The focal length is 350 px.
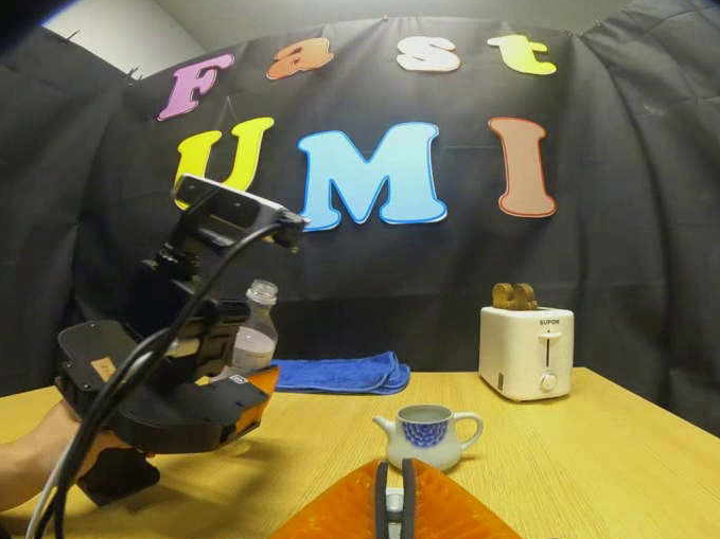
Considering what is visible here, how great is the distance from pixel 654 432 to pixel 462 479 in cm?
27.2

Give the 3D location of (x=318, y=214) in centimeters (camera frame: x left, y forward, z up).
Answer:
(9.3, 74.7, 14.1)

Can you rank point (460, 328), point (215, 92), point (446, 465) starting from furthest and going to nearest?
point (215, 92)
point (460, 328)
point (446, 465)

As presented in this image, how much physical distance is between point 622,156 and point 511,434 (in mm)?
798

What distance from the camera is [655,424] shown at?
0.271m

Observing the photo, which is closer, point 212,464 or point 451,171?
point 212,464

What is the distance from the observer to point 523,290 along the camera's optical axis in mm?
536

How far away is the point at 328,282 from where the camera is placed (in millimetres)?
730

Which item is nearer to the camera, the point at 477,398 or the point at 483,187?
the point at 477,398

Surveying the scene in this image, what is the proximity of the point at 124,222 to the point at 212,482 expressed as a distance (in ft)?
2.982

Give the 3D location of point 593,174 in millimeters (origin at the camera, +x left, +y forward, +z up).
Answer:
(-564, 670, 297)

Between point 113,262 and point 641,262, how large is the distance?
1.389 metres

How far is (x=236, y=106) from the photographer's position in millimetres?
837

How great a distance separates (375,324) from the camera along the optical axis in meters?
0.708

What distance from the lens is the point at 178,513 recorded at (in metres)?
0.184

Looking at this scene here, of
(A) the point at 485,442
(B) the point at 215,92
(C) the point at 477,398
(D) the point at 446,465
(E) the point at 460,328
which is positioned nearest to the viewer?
(D) the point at 446,465

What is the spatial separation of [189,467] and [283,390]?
0.313 metres

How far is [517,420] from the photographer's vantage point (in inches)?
15.02

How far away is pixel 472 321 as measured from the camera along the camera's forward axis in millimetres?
678

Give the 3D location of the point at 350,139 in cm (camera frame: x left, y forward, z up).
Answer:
(2.9, 76.3, 35.8)

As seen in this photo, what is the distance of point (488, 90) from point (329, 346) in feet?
2.751

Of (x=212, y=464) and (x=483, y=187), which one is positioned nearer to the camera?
(x=212, y=464)

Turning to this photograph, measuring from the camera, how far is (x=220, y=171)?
0.803m
